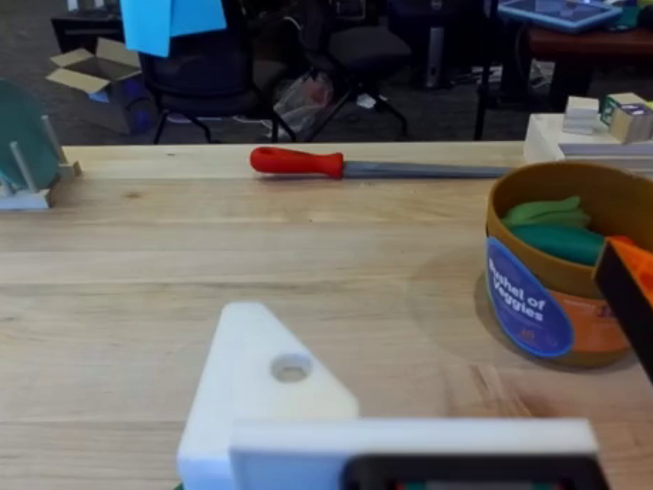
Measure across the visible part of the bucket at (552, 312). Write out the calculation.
Real span ≈ 15.6 cm
Opposite edges: (558, 363), (610, 169)
Apparent span = √((610 − 558)² + (363 − 169)²) = 201 px
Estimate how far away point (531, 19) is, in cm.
145.4
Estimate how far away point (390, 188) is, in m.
0.572
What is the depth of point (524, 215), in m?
0.378
